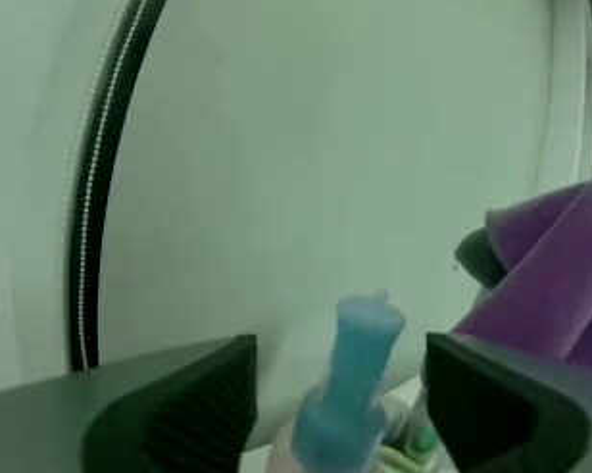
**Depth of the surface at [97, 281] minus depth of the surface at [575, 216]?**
15.9 cm

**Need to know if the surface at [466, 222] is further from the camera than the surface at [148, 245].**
Yes

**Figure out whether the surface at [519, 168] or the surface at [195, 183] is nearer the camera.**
The surface at [195, 183]

